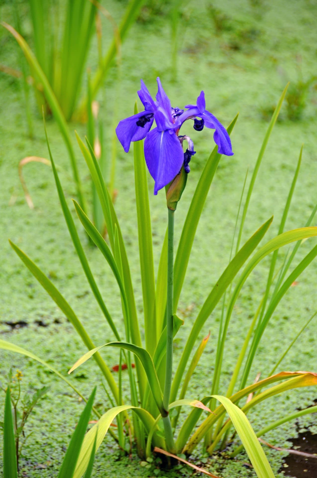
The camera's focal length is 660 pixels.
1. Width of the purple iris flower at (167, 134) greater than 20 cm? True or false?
false
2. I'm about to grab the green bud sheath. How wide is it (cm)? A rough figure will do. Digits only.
2
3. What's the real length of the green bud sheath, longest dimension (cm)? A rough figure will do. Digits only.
4
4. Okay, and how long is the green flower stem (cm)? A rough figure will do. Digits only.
26
